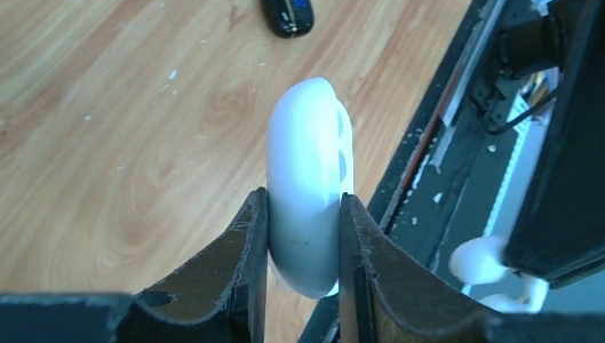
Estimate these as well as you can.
sensor-to-point (571, 240) distance	13 cm.
closer one (point (243, 224), point (320, 7))	Point (243, 224).
depth of point (26, 151)	32 cm.
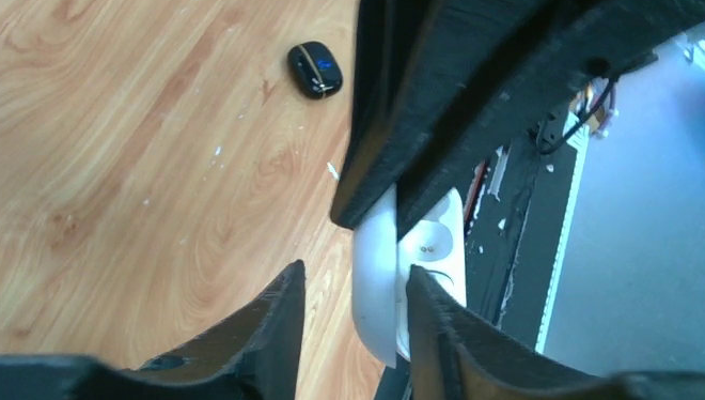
sensor-to-point (253, 162) distance	40 cm.
closer one (point (22, 5), point (485, 98))	Point (485, 98).
depth of point (577, 321)	50 cm.
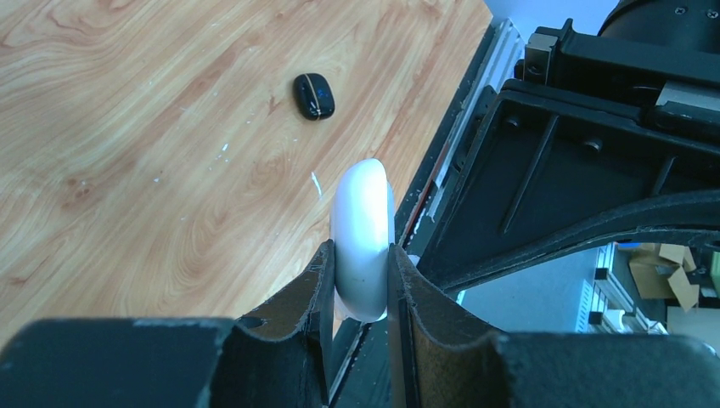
sensor-to-point (685, 293) distance	312 cm.
closer one (point (450, 38), point (700, 294))	Point (450, 38).
depth of point (494, 53)	71 cm.
